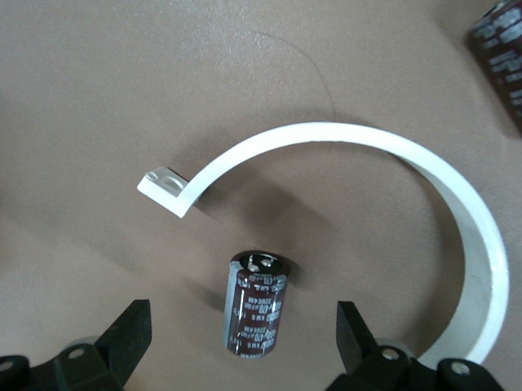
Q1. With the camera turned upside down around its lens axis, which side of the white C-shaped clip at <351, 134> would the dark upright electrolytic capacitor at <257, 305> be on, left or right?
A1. Right.

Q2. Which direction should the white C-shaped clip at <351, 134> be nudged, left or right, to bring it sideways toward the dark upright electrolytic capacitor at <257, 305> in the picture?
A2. Left.

